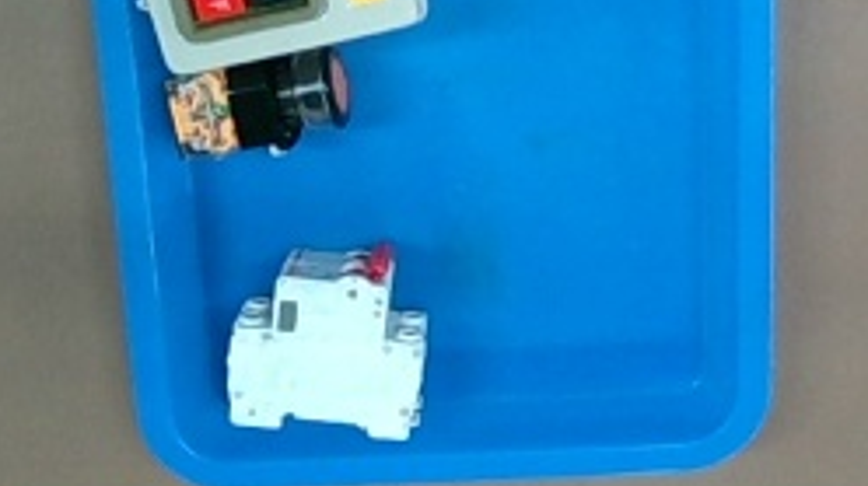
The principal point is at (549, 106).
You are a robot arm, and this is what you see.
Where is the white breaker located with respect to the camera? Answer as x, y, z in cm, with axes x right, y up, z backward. (-8.7, -10.0, -54.7)
